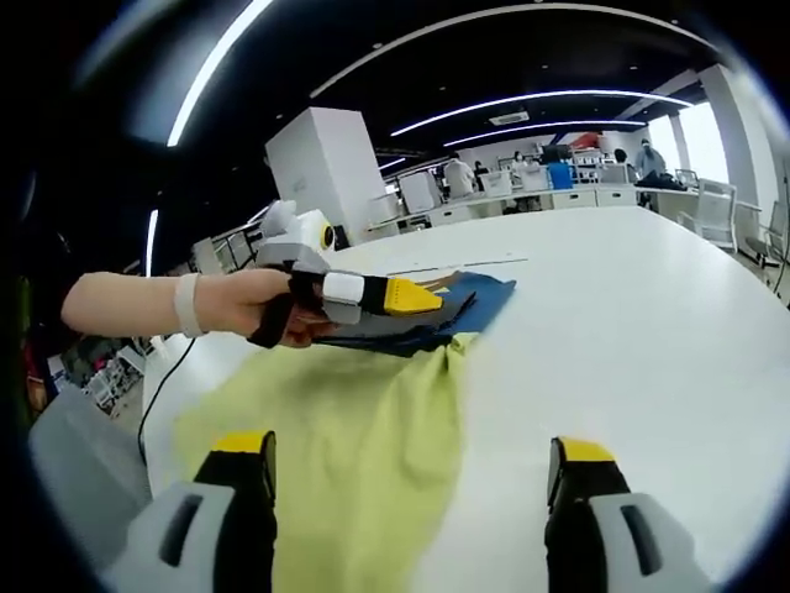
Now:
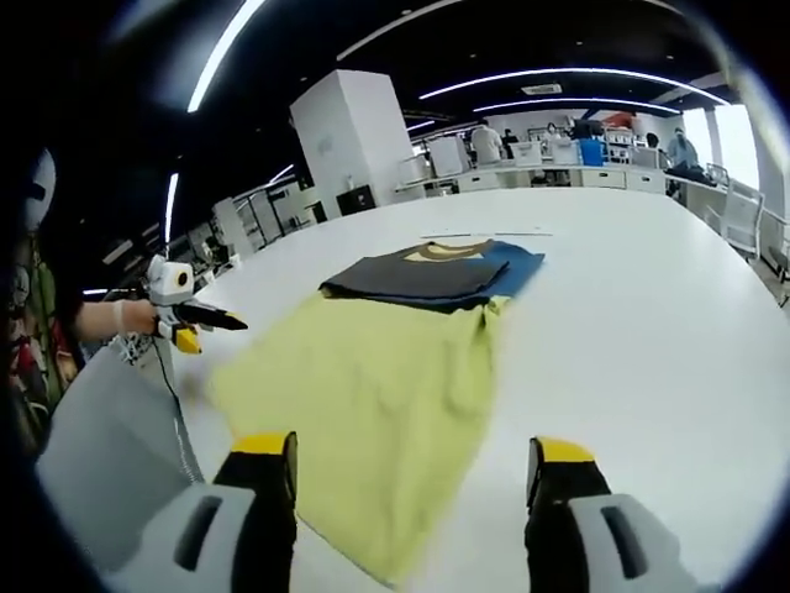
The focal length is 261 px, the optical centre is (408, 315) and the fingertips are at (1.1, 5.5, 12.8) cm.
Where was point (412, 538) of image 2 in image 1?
out of view
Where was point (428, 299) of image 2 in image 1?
[387, 341]
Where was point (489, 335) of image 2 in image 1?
[452, 379]
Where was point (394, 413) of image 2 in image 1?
[338, 477]
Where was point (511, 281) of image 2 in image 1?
[479, 314]
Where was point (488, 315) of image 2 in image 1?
[451, 356]
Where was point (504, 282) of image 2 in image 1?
[471, 316]
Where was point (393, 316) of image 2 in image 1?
[347, 363]
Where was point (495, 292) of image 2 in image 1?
[461, 328]
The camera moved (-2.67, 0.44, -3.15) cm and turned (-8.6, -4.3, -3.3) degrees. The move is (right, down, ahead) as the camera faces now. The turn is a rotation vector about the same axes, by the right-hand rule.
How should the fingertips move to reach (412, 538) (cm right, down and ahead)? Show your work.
In image 1: out of view, so can't triangulate
Estimated depth ≈ 10.4 cm
Right of the camera ≈ 0.2 cm
Down from the camera ≈ 12.2 cm
From the fingertips = (right, down, depth) − fingertips = (0.2, 12.2, 10.4) − (1.1, 5.5, 12.8) = (-0.9, 6.7, -2.4) cm
Between the fingers? no
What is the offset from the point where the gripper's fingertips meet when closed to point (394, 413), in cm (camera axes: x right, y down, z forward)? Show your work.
In image 1: (338, 477)
Lens distortion: too large to triangulate
Estimated depth ≈ 18.8 cm
Right of the camera ≈ -1.1 cm
Down from the camera ≈ 7.4 cm
From the fingertips = (right, down, depth) − fingertips = (-1.1, 7.4, 18.8) − (1.1, 5.5, 12.8) = (-2.2, 1.9, 6.0) cm
Between the fingers? no
